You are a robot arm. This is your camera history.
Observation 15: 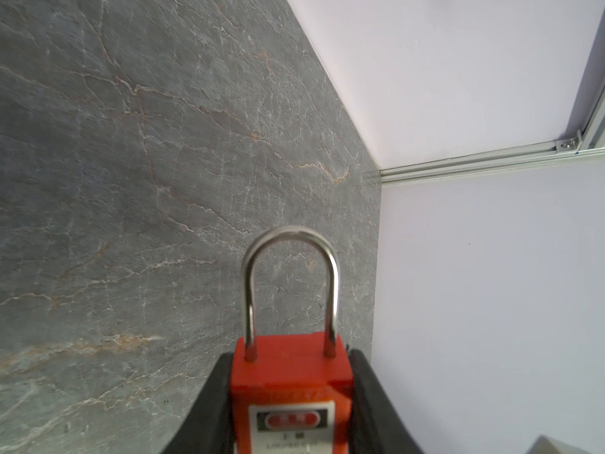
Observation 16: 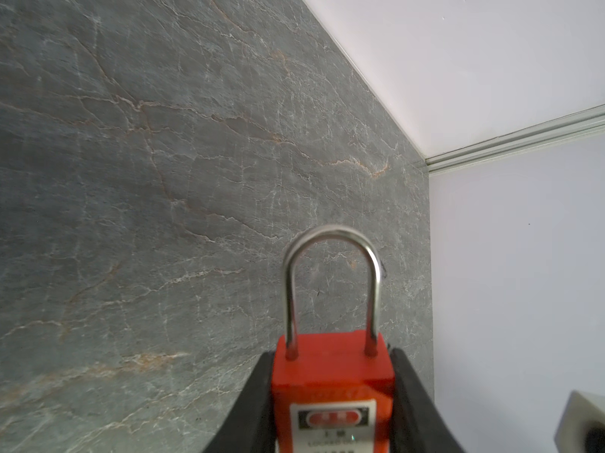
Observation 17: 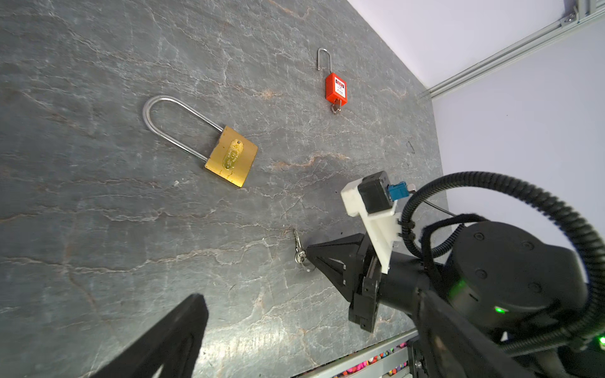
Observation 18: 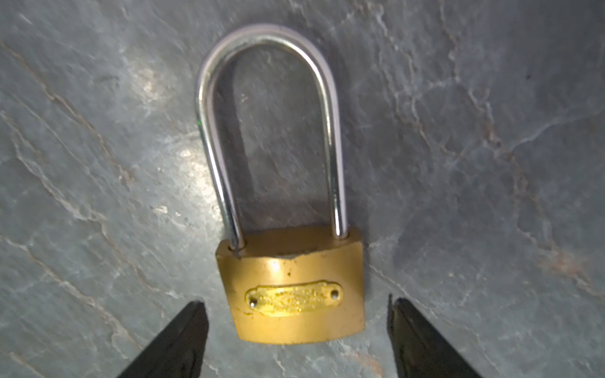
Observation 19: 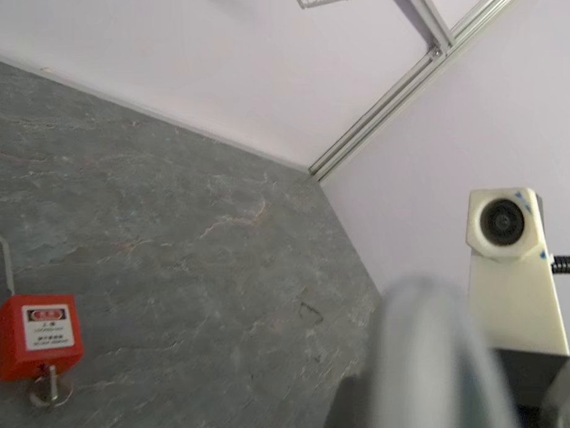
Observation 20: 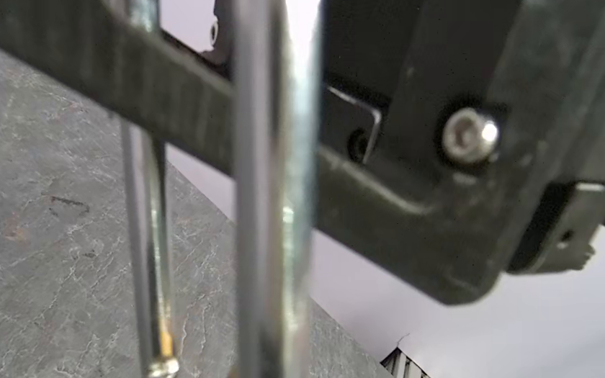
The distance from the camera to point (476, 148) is 69 mm.
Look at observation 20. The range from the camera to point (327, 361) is 577 mm.
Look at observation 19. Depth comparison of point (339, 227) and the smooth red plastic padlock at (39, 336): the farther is point (339, 227).
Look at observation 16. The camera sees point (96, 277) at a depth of 165 mm.
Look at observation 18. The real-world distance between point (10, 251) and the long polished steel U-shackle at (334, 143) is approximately 153 mm.
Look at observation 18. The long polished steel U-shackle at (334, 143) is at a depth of 84 mm.
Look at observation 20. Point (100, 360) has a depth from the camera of 362 mm.
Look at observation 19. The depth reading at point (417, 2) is 648 mm.
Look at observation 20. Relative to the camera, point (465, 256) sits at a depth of 72 mm.
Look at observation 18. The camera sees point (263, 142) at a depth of 91 mm.
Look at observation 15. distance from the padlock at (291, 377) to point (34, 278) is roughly 150 mm
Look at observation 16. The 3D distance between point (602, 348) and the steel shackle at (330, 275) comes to 497 mm.
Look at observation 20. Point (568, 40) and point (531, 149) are 12 mm apart.
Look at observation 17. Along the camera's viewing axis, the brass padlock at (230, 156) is 241 mm out.
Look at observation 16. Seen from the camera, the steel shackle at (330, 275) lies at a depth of 312 mm.
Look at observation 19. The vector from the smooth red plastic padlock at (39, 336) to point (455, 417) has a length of 316 mm.
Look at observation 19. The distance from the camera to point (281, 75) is 709 mm.
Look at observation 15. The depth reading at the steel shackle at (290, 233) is 90 mm.
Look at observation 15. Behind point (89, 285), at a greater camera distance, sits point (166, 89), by 45 mm.
